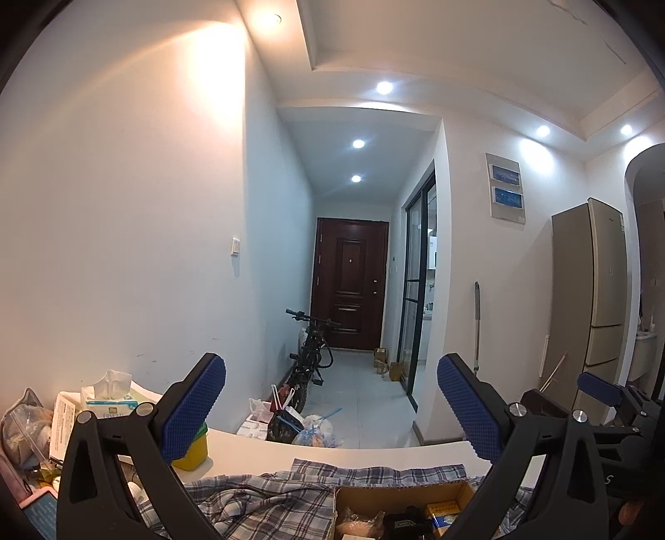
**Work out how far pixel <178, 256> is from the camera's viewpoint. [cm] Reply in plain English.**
The depth of pixel <178, 256> is 82.2 centimeters.

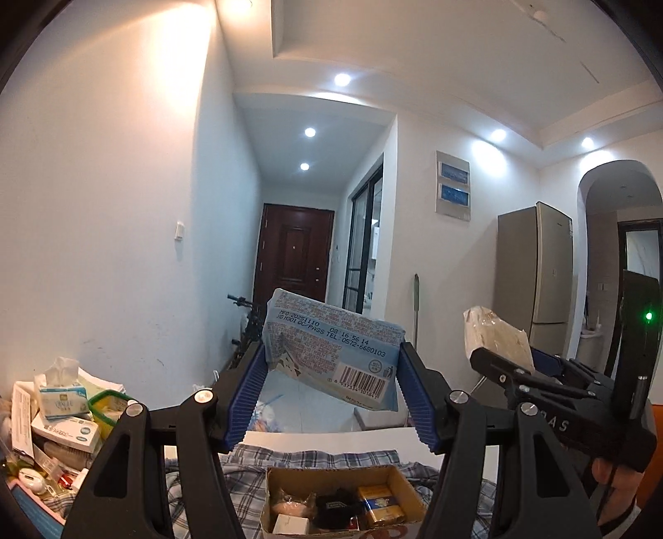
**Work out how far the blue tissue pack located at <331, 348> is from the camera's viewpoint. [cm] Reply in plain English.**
The depth of the blue tissue pack located at <331, 348> is 10.6 centimeters.

